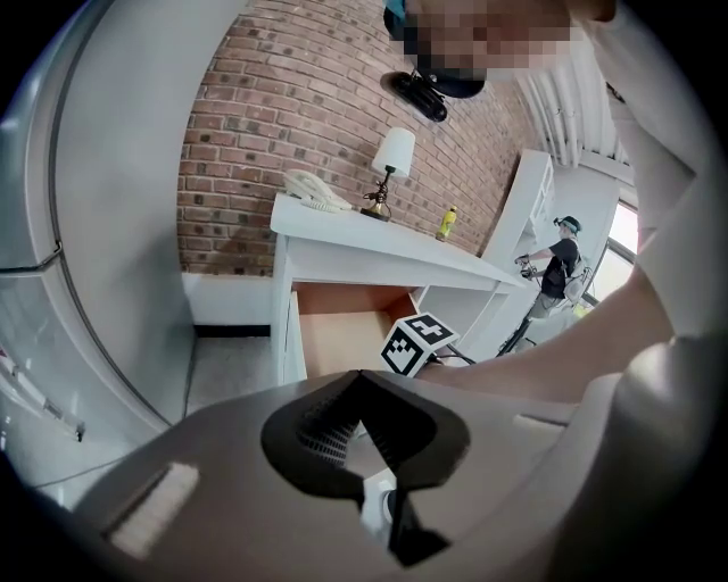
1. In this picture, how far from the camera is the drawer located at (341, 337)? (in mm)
383 mm
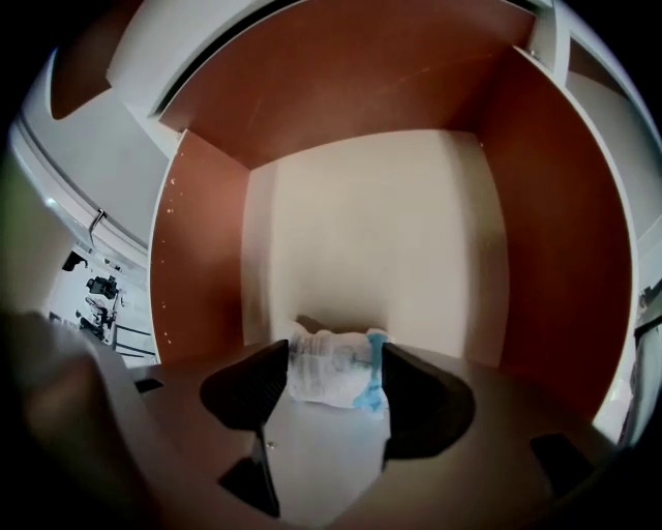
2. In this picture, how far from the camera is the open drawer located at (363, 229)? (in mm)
127 mm
